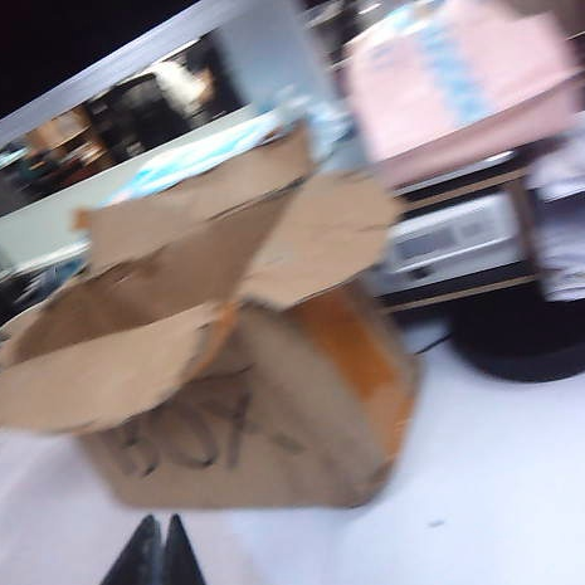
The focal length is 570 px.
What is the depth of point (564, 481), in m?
0.27
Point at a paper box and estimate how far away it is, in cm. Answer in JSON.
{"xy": [222, 374], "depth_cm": 28.4}
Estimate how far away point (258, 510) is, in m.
0.34
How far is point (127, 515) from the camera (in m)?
0.39
